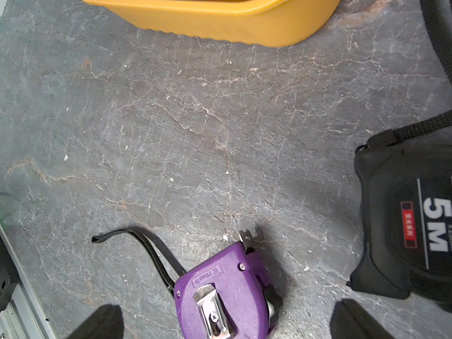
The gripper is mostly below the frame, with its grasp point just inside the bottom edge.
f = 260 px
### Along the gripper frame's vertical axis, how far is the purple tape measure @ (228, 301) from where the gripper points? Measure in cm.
The up/down offset of the purple tape measure @ (228, 301) from the tool axis, in gripper coordinates, is 5.9 centimetres down.

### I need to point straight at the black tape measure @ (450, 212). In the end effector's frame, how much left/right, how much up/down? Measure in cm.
The alignment correction needed for the black tape measure @ (450, 212) in the tool frame is 9.5 centimetres to the right and 2.4 centimetres up.

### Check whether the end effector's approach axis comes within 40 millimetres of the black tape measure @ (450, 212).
No.

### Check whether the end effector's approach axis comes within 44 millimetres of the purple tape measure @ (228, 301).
No.

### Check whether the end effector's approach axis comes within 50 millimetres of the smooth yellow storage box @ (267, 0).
No.

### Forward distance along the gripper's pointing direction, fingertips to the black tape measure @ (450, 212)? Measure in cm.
In the pointing direction, the distance still to close between the jaws and the black tape measure @ (450, 212) is 3.2 centimetres.

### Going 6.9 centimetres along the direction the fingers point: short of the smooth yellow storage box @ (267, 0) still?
Yes.

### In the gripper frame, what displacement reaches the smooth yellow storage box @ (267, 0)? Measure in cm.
The hand-frame displacement from the fingertips to the smooth yellow storage box @ (267, 0) is 2.1 centimetres to the right, 10.2 centimetres up and 10.4 centimetres forward.

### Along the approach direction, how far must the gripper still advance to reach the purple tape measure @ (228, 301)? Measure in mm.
In the gripper's forward direction, the gap from the tips to the purple tape measure @ (228, 301) measures 57 millimetres.

